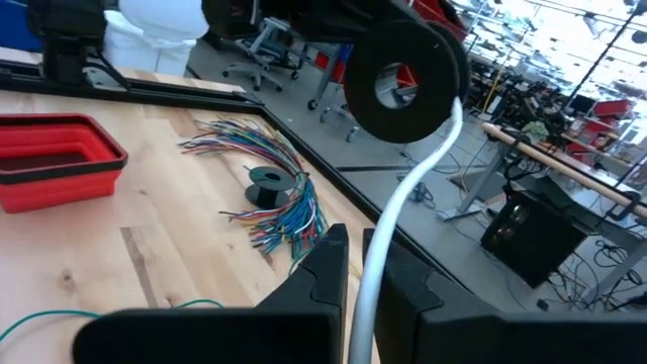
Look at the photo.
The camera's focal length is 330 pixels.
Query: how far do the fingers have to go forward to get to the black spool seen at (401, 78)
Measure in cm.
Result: Around 10.9 centimetres to go.
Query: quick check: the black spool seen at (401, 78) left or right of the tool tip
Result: Confirmed: right.
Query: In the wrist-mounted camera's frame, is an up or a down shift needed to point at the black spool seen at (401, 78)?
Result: I'd say up.
